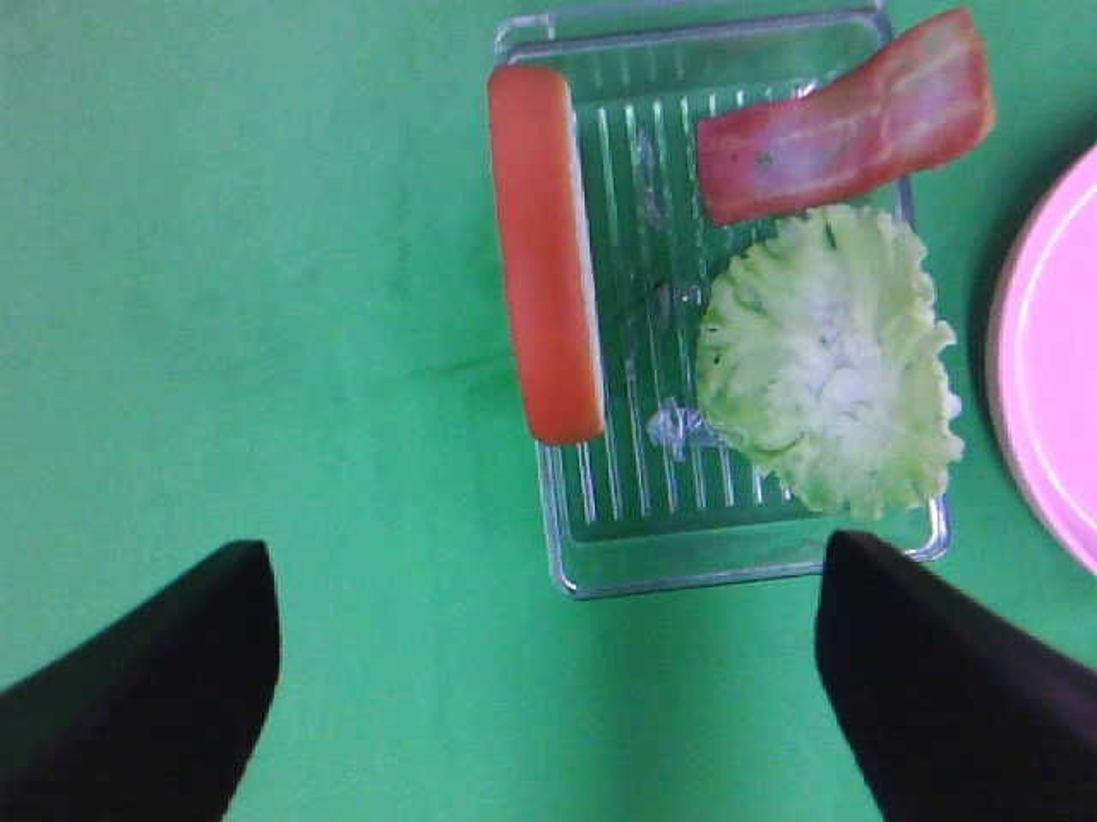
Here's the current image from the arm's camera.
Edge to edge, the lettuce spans 88 mm.
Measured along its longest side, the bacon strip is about 106 mm.
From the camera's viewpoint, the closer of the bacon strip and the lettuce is the bacon strip.
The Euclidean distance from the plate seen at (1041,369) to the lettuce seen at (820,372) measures 82 mm.
